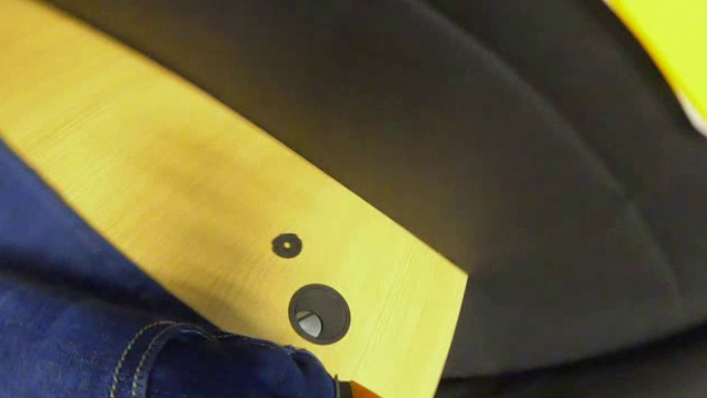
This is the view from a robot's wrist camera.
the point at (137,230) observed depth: 0.25 meters
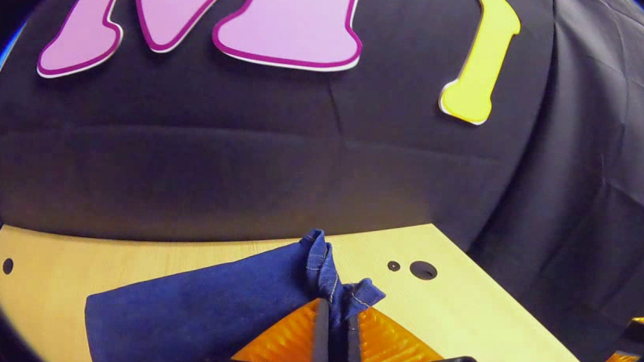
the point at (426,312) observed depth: 0.30 meters
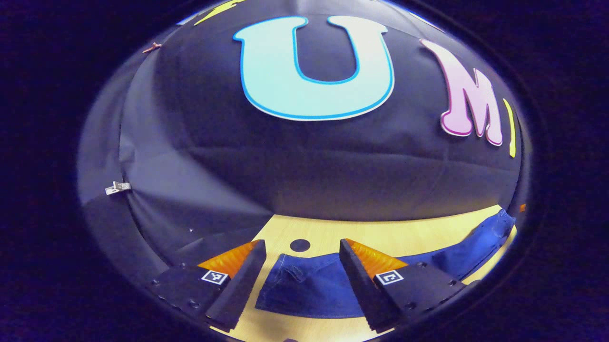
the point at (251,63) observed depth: 0.20 meters
